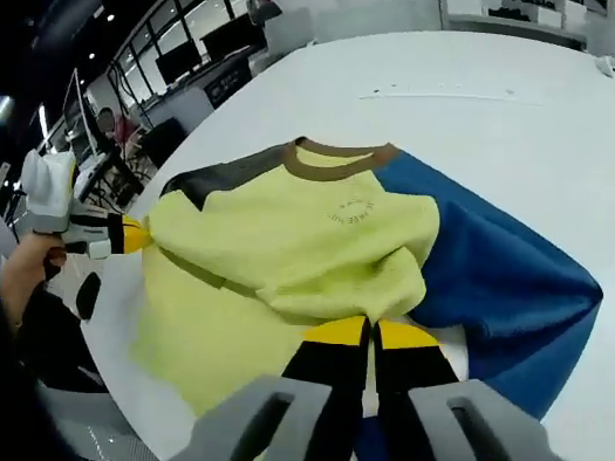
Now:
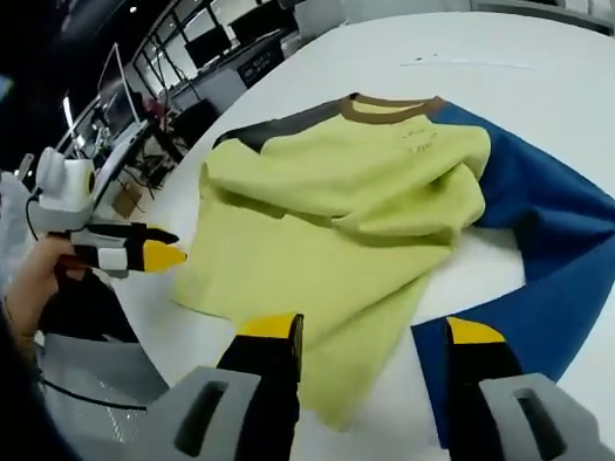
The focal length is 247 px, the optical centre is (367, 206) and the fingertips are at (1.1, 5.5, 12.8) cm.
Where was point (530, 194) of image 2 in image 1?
[480, 281]
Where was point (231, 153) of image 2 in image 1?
[173, 208]
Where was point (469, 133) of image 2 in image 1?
[414, 207]
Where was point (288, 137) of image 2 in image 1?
[229, 191]
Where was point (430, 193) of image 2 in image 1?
[366, 275]
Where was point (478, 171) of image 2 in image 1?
[422, 254]
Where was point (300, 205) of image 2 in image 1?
[236, 276]
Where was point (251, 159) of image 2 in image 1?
[191, 216]
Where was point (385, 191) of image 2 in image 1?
[321, 268]
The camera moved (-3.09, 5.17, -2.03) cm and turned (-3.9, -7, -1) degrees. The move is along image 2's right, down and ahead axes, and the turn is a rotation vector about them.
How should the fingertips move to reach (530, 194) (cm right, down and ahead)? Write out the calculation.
Same point in image 1: (480, 281)
Lens distortion: too large to triangulate
Estimated depth: about 16.6 cm
Right of the camera: about 12.9 cm
Down from the camera: about -1.0 cm
From the fingertips = (right, down, depth) - fingertips = (12.9, -1.0, 16.6) - (1.1, 5.5, 12.8) = (11.8, -6.5, 3.8) cm
Would the fingertips close on that exact spot? no
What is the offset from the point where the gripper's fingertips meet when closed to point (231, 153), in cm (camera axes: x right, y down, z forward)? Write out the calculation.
Same point in image 1: (173, 208)
Lens distortion: too large to triangulate
Estimated depth: about 27.4 cm
Right of the camera: about -17.2 cm
Down from the camera: about -6.7 cm
From the fingertips = (right, down, depth) - fingertips = (-17.2, -6.7, 27.4) - (1.1, 5.5, 12.8) = (-18.3, -12.2, 14.6) cm
Would the fingertips close on that exact spot? no
